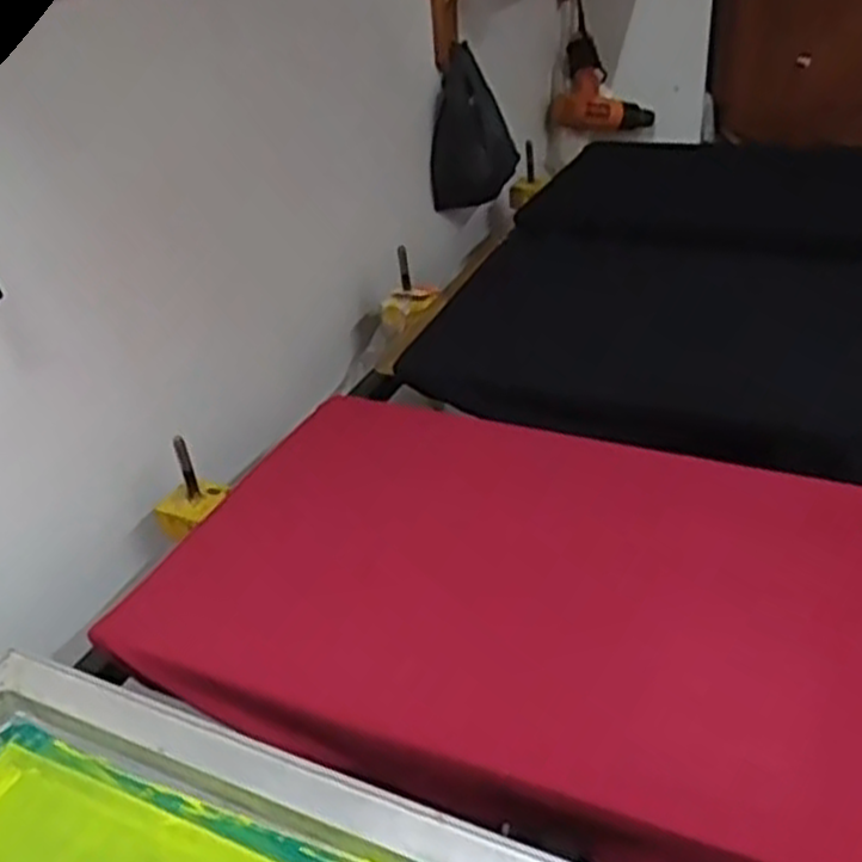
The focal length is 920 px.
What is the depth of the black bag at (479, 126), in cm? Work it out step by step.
Opposite edges: (466, 42), (476, 207)
Actual size ≈ 26.3 cm
Apparent size = √((476 − 466)² + (207 − 42)²) = 165 px
Depth = focal length × actual size / apparent size = 920 × 26.3 / 165 = 146.6 cm
